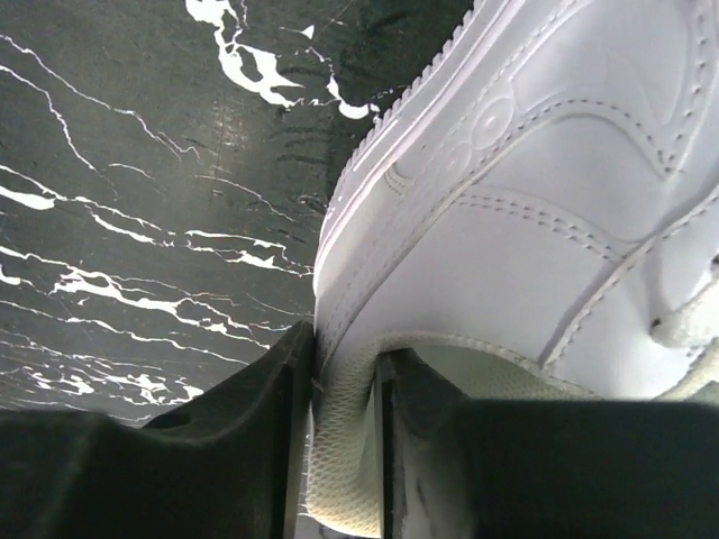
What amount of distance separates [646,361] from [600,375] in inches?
0.47

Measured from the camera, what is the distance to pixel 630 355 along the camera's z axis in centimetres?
11.2

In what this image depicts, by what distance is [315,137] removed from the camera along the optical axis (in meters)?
0.17

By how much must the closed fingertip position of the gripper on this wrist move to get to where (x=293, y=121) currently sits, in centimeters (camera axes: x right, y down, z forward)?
(-1.7, -7.0, 2.1)

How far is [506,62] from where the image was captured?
0.12 meters

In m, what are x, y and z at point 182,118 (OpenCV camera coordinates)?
(-0.062, -0.053, 0.172)

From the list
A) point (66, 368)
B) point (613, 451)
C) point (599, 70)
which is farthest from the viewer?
point (66, 368)

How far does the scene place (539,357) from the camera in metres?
0.11

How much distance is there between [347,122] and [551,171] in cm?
8.0

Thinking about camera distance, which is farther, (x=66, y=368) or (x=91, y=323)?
(x=66, y=368)

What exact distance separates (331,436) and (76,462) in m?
0.10

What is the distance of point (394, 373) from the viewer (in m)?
0.10

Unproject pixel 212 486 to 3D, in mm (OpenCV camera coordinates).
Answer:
(-16, 24, 54)

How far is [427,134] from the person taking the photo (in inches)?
4.97

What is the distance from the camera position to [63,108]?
0.570 ft

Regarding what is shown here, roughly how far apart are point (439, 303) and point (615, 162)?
0.166 feet

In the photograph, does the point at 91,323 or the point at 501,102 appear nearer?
the point at 501,102

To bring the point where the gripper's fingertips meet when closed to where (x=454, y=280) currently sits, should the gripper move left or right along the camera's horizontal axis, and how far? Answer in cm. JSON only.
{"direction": "right", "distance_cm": 2.8}

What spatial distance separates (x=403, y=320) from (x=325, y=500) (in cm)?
5.6

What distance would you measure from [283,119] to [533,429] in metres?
0.15

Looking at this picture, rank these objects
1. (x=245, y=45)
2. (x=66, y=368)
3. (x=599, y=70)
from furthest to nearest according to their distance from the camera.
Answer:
(x=66, y=368) → (x=245, y=45) → (x=599, y=70)

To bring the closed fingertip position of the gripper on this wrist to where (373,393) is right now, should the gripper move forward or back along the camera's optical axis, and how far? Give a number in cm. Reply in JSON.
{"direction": "back", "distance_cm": 2.4}

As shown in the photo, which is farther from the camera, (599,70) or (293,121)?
(293,121)

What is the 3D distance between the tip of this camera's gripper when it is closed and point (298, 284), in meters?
0.09

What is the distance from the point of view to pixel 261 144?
0.18 m

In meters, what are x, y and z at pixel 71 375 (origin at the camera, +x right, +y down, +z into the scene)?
(-0.195, 0.072, 0.330)

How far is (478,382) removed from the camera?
125mm
